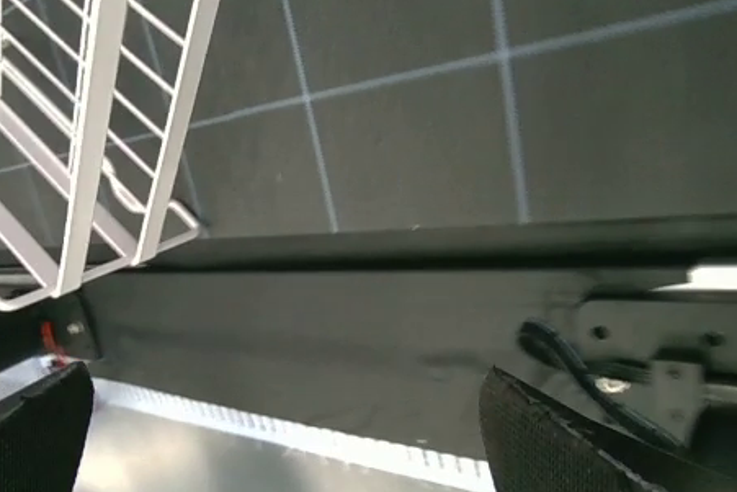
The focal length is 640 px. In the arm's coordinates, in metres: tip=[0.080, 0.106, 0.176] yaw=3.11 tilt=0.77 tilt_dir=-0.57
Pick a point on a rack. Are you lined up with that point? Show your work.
Rack: at (80, 107)
Where the gripper would land if it went straight down: (551, 189)
Gap right in the image ≈ -0.157 m
Gap up in the image ≈ 0.029 m
Image right, in the arm's axes = (cos(yaw), sin(yaw)) = (cos(3.11), sin(3.11)) = (-1.000, 0.032)
Image up, in the arm's axes = (-sin(yaw), cos(yaw)) = (-0.032, -1.000)
Move = gap right × image right + gap up × image up = -0.157 × (-1.000, 0.032) + 0.029 × (-0.032, -1.000) = (0.156, -0.034) m
Target = tip + move = (0.080, 0.106) + (0.156, -0.034) = (0.236, 0.072) m
Length of the move = √(0.156² + (-0.034)²) = 0.160 m
Lined up (within 0.02 m)? 0.160 ≥ 0.02, so no
